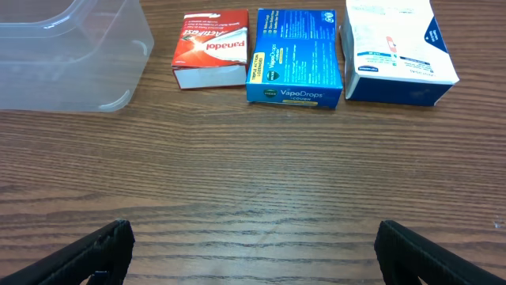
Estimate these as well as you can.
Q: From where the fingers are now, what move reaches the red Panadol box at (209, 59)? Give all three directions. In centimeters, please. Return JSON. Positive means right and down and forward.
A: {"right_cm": -3.9, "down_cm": -4.1, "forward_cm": 17.5}
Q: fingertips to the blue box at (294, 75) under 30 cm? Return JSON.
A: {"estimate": true}
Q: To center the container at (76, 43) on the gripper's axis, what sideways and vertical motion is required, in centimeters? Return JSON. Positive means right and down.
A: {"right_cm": -12.1, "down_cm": -5.9}
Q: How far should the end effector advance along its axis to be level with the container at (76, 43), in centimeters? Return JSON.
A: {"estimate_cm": 11.5}
